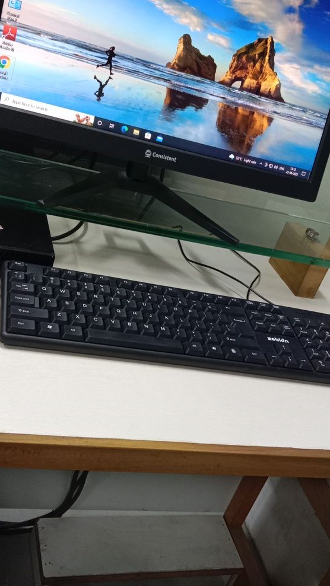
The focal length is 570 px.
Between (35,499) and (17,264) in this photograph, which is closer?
(17,264)

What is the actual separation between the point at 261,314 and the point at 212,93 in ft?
1.14

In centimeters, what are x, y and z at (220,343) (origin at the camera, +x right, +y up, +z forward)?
(8, -7, 77)

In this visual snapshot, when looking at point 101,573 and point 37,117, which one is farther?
point 101,573

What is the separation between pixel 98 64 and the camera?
0.80 metres

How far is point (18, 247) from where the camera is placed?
0.79 m

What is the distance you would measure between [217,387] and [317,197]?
729 mm

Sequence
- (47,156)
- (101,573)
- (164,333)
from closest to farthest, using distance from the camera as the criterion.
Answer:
(164,333)
(47,156)
(101,573)

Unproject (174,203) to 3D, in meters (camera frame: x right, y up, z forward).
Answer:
(0.02, 0.15, 0.95)

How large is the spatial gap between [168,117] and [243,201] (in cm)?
45

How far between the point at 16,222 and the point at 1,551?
886mm

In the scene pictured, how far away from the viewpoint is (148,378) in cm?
70

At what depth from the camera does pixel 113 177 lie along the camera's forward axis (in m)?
0.92

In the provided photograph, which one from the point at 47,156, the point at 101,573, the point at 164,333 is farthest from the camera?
the point at 101,573

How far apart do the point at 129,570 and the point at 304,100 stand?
108 centimetres

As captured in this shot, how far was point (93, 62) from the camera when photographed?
2.62 ft

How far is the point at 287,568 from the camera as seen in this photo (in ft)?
4.77

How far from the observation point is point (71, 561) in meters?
1.30

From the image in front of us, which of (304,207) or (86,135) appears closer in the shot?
(86,135)

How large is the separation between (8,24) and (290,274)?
66cm

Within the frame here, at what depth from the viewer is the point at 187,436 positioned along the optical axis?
0.63 m

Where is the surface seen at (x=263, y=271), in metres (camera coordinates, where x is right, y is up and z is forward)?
(0.20, 0.04, 1.13)

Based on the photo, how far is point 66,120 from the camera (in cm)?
81
